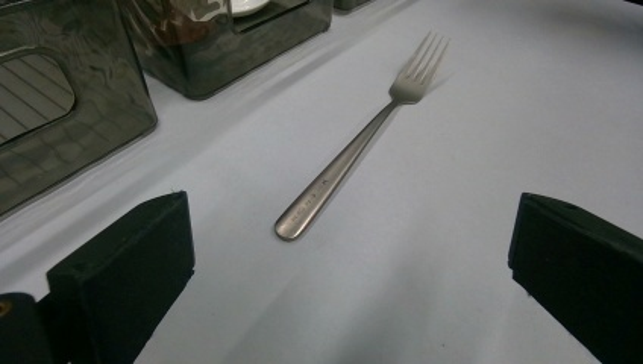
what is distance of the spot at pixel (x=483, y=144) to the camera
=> About 0.210 metres.
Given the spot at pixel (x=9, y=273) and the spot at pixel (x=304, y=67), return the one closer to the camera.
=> The spot at pixel (x=9, y=273).
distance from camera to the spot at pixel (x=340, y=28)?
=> About 0.292 metres.
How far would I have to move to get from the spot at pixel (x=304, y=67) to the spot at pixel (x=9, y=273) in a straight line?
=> About 0.200 metres.
